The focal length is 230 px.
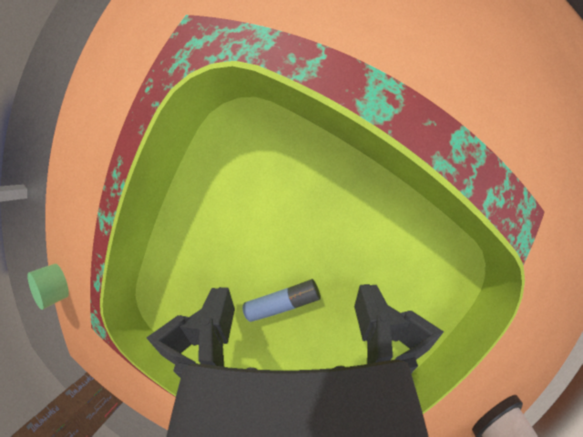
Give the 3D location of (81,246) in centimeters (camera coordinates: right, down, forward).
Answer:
(-23.4, 3.1, 17.5)

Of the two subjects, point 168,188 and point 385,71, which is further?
point 168,188

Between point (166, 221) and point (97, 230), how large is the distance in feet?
0.326

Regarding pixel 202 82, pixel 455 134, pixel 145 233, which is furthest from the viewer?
pixel 145 233

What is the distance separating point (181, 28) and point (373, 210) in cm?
21.4

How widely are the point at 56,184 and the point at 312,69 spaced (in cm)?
31.8

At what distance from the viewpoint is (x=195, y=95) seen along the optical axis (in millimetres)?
107

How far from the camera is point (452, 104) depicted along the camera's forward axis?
0.389ft

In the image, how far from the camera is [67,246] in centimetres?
18.0

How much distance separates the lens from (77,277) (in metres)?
0.184

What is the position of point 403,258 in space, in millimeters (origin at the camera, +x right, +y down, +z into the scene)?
(72, 26, 133)

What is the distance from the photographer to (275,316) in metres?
0.149

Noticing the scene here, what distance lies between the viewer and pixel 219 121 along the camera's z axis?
135mm

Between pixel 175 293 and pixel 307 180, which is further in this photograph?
pixel 175 293

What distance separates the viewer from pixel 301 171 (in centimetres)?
13.4

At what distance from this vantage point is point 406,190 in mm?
127

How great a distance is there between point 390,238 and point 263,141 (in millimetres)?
99
